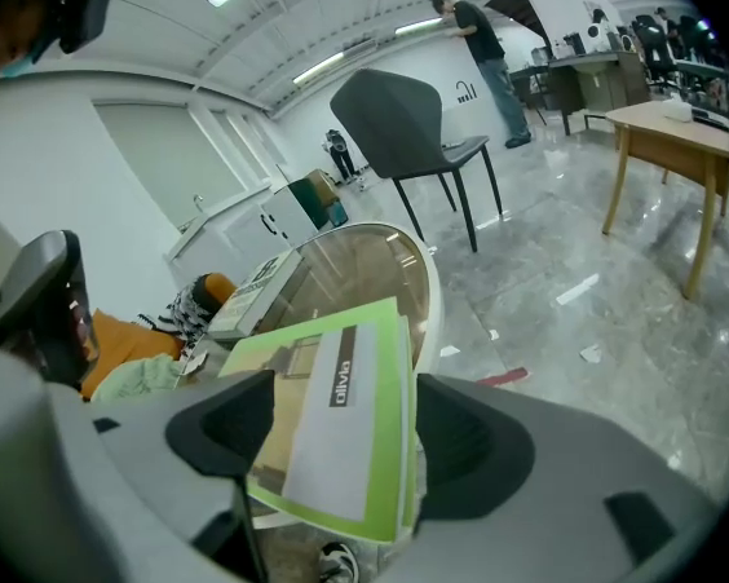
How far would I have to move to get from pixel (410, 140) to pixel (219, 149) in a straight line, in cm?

About 285.6 cm apart.

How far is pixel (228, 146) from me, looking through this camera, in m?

Its depth is about 1.856 m.

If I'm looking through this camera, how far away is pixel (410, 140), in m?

Depth: 0.552 m.

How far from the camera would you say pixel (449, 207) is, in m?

I'd say 1.238 m.

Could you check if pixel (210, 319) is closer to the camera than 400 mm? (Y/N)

N

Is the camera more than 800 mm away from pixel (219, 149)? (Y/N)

Y

